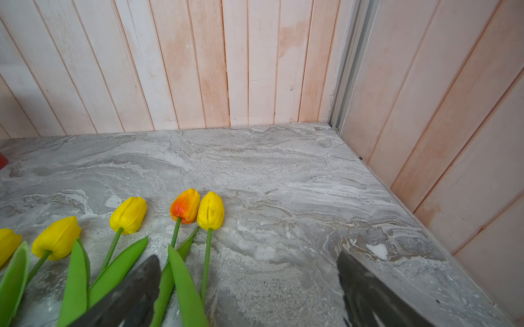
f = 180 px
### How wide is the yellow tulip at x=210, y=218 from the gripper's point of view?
Just about 3.2 cm.

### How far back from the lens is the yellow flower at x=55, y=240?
Close to 20.3 cm.

